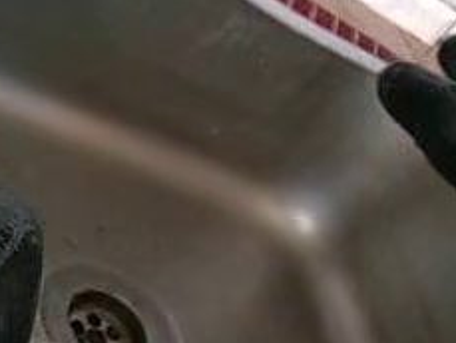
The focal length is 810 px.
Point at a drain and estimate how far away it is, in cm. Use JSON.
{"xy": [106, 326], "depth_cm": 45.4}
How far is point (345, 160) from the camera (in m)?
0.575
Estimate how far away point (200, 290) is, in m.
0.519
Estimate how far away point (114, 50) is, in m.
0.489
